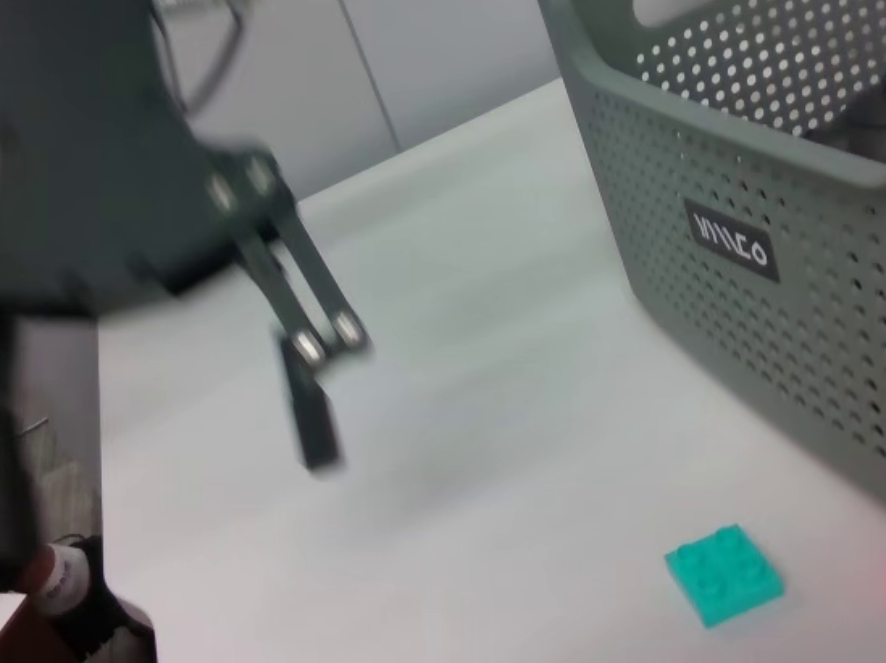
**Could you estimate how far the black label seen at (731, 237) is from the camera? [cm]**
Around 37.0 cm

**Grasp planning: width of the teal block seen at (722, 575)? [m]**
Around 0.033 m

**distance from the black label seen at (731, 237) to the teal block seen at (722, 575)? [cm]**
Around 12.6 cm

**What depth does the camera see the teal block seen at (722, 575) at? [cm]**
Around 36.6 cm

